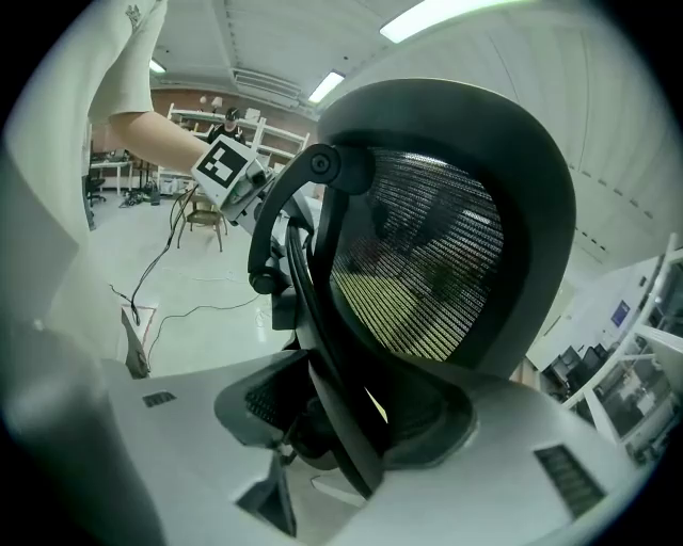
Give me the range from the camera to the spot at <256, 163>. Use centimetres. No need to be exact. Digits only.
18
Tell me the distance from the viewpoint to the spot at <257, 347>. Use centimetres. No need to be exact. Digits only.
109
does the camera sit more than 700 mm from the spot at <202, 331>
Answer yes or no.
Yes
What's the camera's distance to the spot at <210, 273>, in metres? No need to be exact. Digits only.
1.40
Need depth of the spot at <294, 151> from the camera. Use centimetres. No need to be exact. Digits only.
328
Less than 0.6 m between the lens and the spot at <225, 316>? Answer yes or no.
No
